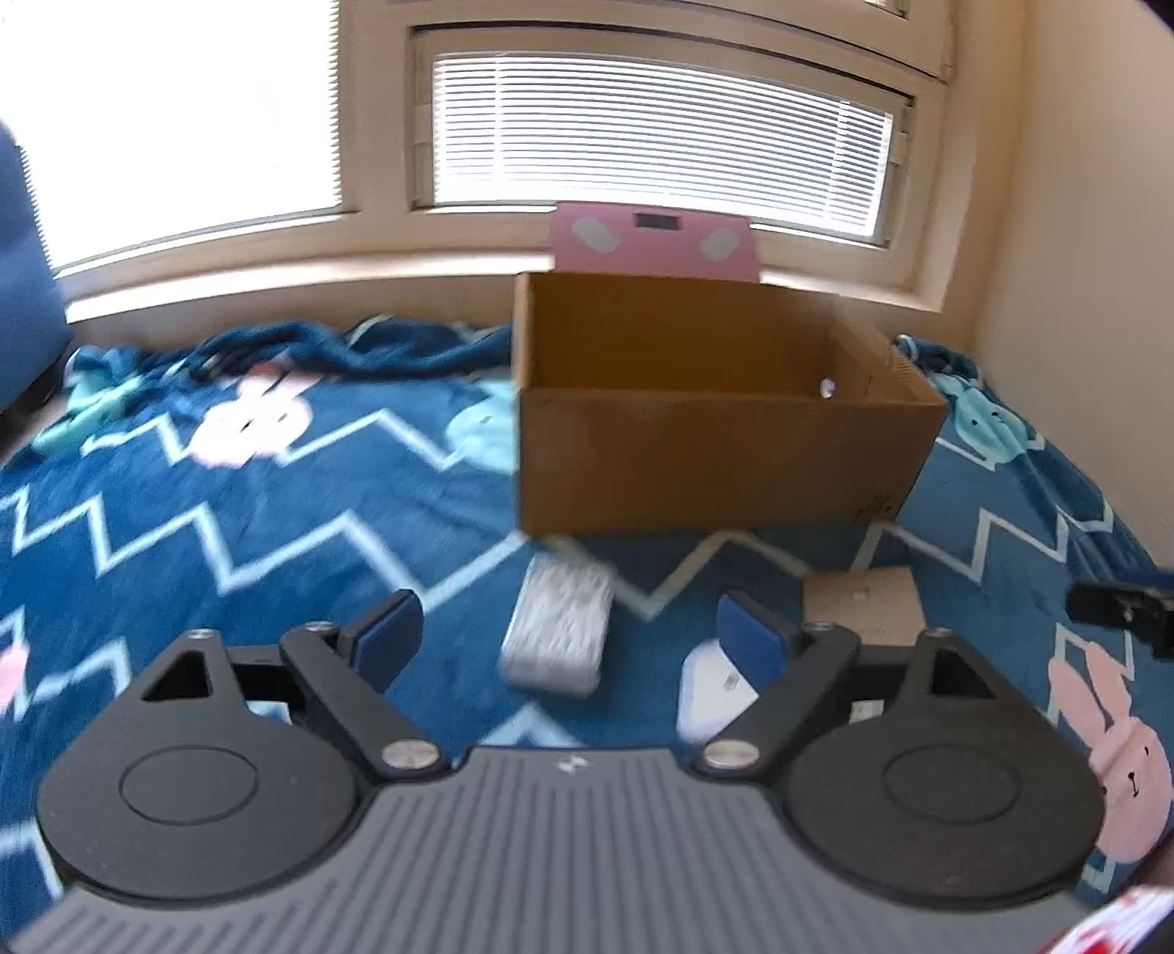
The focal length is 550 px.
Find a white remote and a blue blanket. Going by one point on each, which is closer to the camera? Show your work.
White remote: pixel (552, 647), depth ≈ 30.1 cm
Blue blanket: pixel (263, 501), depth ≈ 42.2 cm
Compare the depths: 30.1 < 42.2
Answer: white remote
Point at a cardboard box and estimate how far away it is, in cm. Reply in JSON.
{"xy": [670, 405], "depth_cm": 33.7}
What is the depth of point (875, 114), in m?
0.59
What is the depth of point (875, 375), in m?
0.46
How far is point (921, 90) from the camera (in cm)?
53.8
